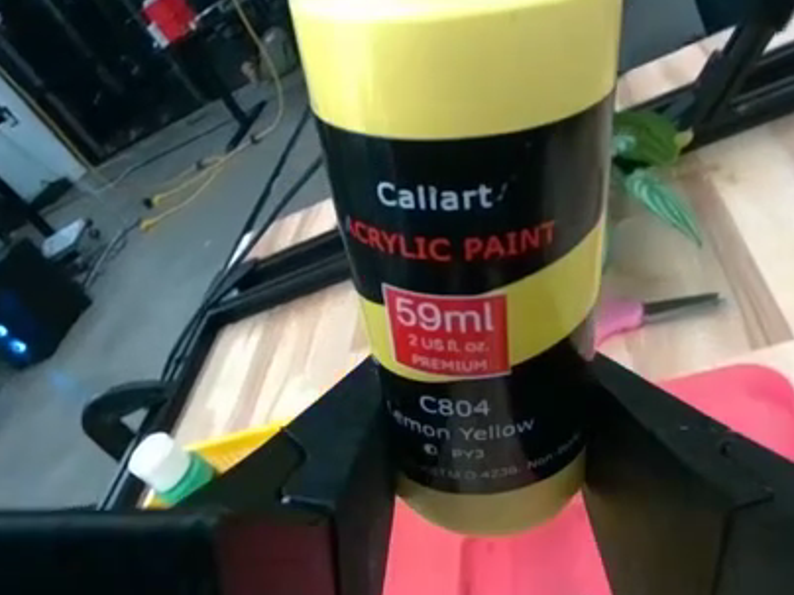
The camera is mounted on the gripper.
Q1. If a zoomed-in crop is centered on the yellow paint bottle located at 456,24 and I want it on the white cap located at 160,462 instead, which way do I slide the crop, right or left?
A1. left

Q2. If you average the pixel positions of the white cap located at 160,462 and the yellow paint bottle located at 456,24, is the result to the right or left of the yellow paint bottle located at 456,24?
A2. left

